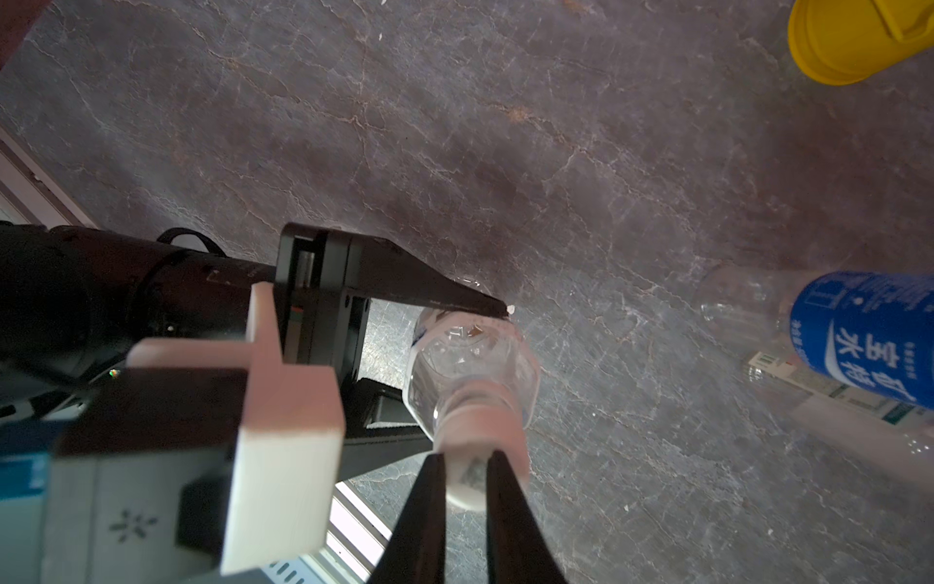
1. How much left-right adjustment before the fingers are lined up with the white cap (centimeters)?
0.5 cm right
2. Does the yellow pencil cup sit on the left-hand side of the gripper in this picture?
No
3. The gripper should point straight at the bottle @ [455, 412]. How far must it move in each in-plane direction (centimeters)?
0.3 cm left / 0.9 cm up
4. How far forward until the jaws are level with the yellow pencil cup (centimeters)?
~24.1 cm
